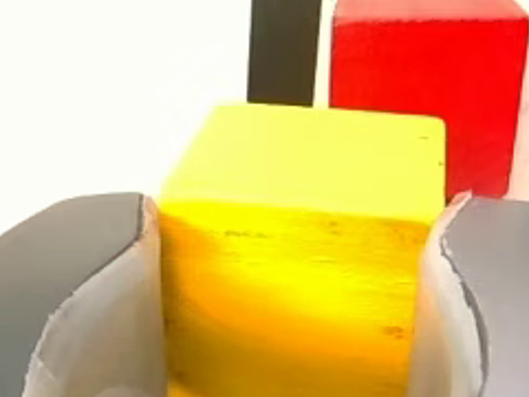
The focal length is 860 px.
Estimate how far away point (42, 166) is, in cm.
26.0
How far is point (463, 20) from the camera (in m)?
0.18
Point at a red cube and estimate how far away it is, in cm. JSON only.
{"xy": [441, 56], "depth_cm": 18.2}
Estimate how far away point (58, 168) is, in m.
0.26
